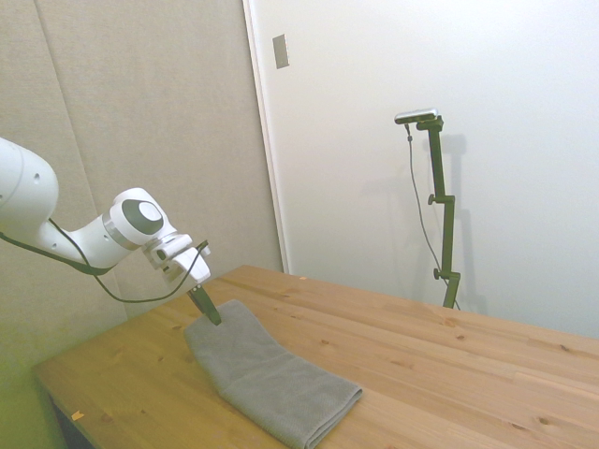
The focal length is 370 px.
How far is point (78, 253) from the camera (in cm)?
69.5
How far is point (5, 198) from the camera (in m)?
0.479
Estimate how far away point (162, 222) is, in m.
0.776
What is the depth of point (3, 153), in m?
0.470
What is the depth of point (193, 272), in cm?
74.9
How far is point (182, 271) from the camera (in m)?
0.782
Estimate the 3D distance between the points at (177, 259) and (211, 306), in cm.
14.9
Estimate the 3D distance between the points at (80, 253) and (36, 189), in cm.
22.0
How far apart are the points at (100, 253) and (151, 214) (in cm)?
11.7
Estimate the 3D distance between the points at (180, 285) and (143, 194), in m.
0.219
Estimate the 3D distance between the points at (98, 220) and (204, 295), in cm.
26.6
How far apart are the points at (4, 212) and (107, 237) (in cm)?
21.4
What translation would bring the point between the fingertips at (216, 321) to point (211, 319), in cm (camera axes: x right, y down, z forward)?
-1.0, -0.7, -1.2
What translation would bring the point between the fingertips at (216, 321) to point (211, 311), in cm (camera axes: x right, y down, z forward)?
-0.8, -2.4, -1.0
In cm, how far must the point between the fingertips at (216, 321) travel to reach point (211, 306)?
3.8
